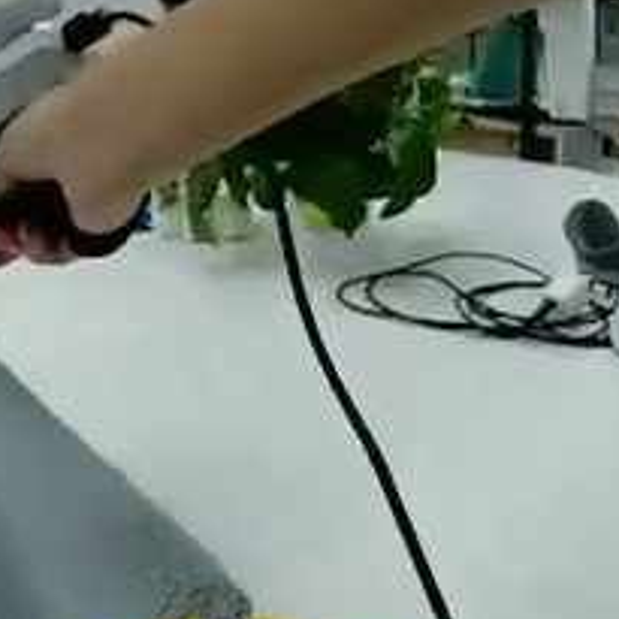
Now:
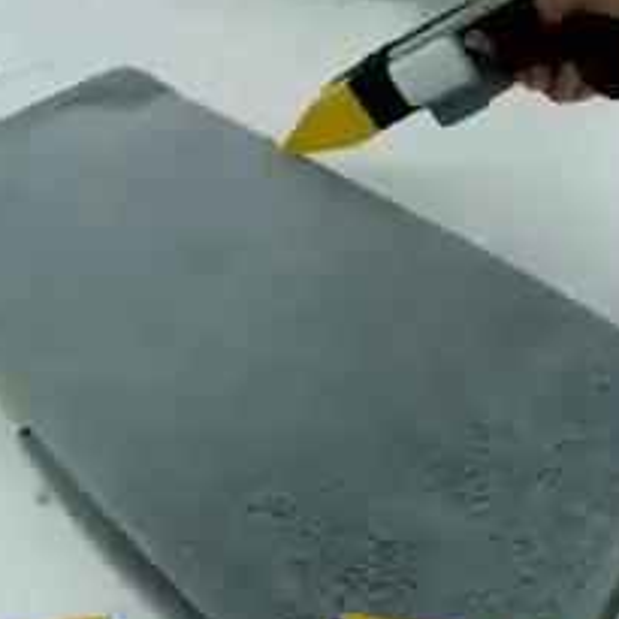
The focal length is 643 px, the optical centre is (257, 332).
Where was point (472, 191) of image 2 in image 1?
[271, 553]
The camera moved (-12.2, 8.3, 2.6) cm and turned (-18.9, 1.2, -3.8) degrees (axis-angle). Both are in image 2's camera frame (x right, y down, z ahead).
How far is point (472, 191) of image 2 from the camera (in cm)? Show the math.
Same point in image 1: (271, 553)
Lens distortion: too large to triangulate
Depth by eye ≈ 33.4 cm
